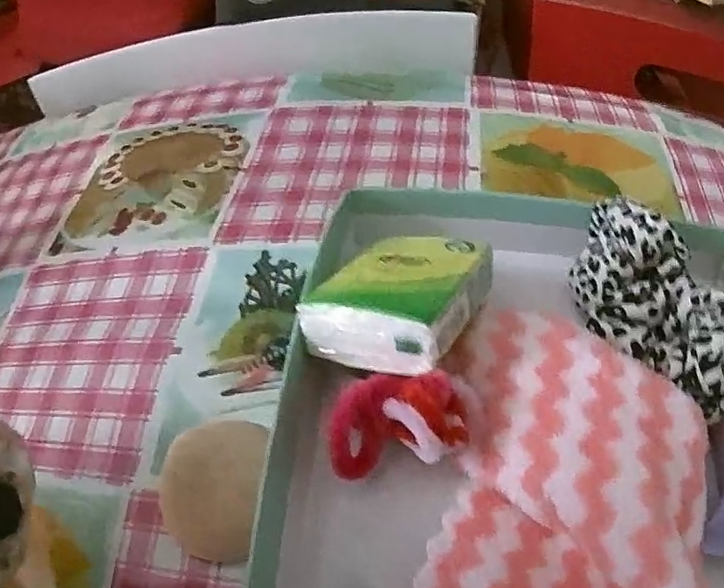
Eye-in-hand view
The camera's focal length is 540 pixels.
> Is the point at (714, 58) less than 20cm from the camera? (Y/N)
N
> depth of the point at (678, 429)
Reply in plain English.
It's 13.8cm away.
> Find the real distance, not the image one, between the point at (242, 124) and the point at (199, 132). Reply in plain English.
I'd say 2.9cm.
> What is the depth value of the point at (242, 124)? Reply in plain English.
About 33.1cm from the camera.
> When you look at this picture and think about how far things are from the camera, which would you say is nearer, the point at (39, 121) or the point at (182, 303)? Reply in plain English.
The point at (182, 303) is nearer the lens.
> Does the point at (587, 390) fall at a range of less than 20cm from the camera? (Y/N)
Y
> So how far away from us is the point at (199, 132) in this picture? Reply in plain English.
Maybe 33.3cm.
